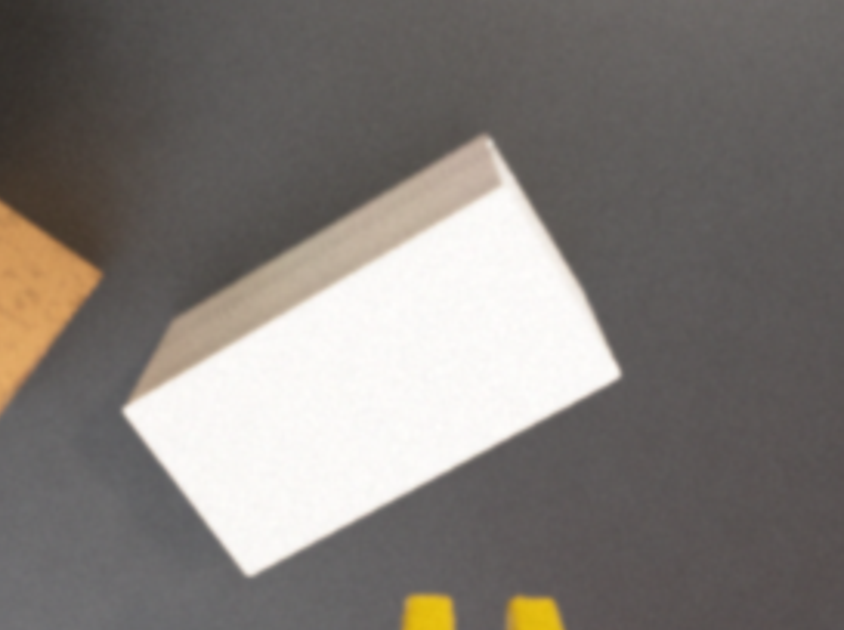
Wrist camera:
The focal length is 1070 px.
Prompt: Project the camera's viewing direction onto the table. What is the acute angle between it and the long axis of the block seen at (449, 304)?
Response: approx. 61 deg

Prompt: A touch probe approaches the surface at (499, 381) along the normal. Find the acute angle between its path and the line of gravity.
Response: approx. 0 deg

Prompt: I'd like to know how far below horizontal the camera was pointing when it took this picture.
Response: approx. 69 deg

